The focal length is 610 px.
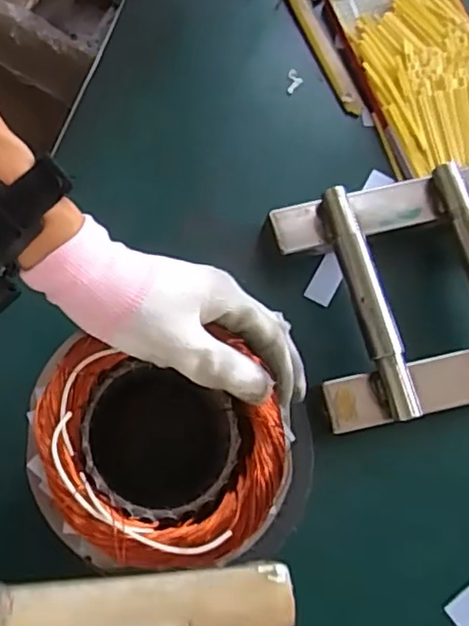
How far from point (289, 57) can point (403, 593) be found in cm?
44.1

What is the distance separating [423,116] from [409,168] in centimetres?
4.5

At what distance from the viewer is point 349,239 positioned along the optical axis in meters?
0.47

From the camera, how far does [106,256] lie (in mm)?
312

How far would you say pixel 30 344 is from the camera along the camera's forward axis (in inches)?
17.56

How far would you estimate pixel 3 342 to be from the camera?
1.481 feet

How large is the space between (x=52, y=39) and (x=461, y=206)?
0.67m

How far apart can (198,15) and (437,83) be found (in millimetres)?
220

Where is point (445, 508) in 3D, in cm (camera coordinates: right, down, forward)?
(14.9, 14.0, 48.0)

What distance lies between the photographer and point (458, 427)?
0.50 meters

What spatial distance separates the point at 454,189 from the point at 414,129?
7.2cm

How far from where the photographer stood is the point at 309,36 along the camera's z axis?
1.856 feet

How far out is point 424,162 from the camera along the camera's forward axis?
0.53m

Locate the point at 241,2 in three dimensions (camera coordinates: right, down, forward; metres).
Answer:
(0.004, -0.292, 0.566)

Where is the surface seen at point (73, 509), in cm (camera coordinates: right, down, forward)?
(-8.3, 9.9, 30.9)

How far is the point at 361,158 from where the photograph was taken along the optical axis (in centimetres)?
53.5

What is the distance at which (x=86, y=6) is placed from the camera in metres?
1.17
